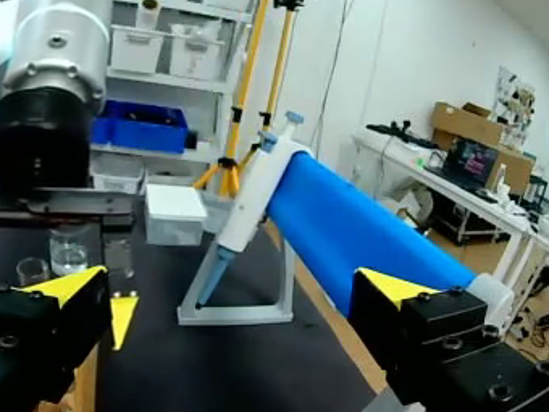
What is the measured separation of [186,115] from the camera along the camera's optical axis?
2.306 meters

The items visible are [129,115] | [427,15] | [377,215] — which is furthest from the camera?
[427,15]

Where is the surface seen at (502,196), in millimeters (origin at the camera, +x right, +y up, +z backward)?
(1279, -1, -1595)

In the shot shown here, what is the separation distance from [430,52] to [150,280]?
126.97 inches

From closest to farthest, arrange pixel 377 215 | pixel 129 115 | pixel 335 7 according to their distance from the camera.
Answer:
pixel 377 215 < pixel 129 115 < pixel 335 7

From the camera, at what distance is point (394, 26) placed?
8.342ft

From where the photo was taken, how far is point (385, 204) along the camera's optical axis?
289.5cm

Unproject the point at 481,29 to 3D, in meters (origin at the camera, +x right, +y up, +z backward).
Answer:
(2.391, 1.799, -2.903)

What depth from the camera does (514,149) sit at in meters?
3.801

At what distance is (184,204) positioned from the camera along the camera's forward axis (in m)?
0.621

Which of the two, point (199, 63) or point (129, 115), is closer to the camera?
point (199, 63)

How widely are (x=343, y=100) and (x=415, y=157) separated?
0.922m

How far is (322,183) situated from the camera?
0.900ft

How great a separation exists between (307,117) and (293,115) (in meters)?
2.394

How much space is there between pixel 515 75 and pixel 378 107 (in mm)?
2384

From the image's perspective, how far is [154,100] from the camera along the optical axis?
7.201 ft

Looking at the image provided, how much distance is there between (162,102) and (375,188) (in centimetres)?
196.9

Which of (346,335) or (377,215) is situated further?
(346,335)

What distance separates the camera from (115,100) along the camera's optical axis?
81.62 inches

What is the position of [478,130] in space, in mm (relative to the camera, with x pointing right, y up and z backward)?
(2070, 662, -2918)

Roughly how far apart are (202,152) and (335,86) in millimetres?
1283

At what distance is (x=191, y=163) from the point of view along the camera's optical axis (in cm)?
232.3

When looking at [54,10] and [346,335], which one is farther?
[346,335]
